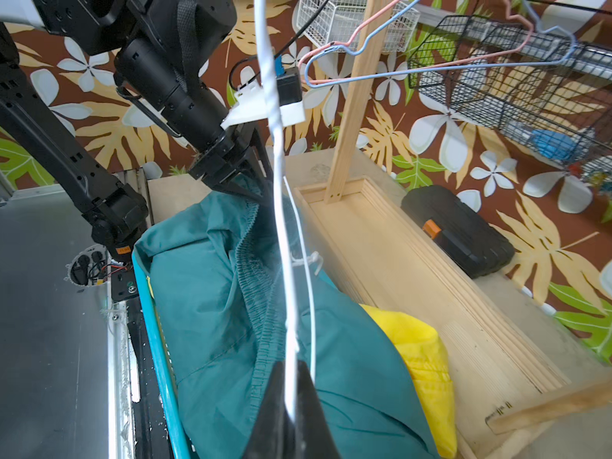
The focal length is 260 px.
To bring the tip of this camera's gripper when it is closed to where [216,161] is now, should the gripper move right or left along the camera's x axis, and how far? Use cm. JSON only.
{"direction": "left", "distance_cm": 9.2}

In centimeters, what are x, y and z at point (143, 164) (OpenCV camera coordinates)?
(-46.6, -17.2, 70.0)

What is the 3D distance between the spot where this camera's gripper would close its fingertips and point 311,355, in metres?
0.20

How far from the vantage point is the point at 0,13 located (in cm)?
23.0

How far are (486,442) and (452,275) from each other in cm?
26.5

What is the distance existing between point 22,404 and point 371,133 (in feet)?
3.37

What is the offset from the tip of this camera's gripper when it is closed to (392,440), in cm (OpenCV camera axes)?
(7.6, 10.8, 11.9)

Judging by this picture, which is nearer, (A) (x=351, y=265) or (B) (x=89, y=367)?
(B) (x=89, y=367)

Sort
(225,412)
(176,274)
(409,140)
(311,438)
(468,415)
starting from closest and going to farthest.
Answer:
1. (311,438)
2. (225,412)
3. (176,274)
4. (468,415)
5. (409,140)

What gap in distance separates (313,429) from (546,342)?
0.68 m

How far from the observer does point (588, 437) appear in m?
0.43

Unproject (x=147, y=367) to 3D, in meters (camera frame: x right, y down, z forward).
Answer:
(-0.247, 0.199, 0.382)

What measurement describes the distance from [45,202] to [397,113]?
38.53 inches

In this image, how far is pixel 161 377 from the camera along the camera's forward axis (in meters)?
0.28

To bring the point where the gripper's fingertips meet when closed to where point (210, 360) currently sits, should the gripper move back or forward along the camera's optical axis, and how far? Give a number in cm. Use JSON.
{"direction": "forward", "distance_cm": 18.4}

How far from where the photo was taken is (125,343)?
0.40m

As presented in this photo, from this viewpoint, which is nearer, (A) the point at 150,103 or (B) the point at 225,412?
(A) the point at 150,103

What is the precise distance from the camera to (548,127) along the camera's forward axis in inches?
21.21

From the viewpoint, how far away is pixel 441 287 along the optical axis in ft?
1.89

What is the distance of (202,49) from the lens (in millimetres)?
219

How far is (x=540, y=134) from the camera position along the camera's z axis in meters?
0.46

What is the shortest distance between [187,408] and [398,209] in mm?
584

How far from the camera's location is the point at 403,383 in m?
0.26

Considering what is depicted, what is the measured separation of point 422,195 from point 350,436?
0.60m

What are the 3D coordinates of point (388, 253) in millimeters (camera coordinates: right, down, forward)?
(189, 53, 618)

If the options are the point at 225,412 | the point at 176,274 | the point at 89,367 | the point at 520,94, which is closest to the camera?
the point at 225,412
